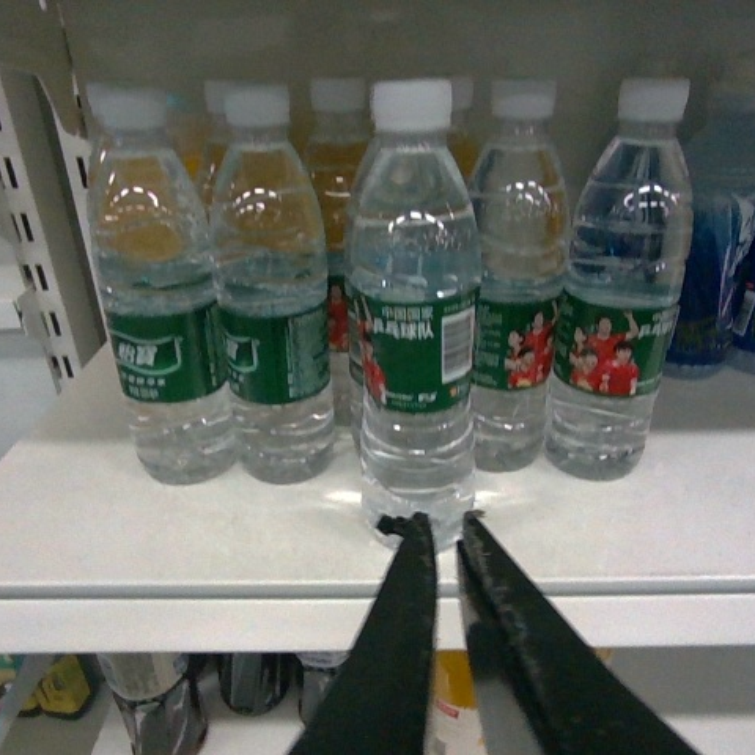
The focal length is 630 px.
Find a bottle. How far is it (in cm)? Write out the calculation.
Position in the image: (636, 203)
Edges: (592, 479), (655, 79)
Size in pixels = √((655 − 592)² + (479 − 79)²) = 405 px
Real size ≈ 22.1 cm
Distance from the camera = focal length × real size ÷ size in pixels = 630 × 22.1 ÷ 405 = 34.4 cm
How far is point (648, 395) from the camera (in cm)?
35.9
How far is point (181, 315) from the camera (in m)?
0.337
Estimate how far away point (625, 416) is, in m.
0.362
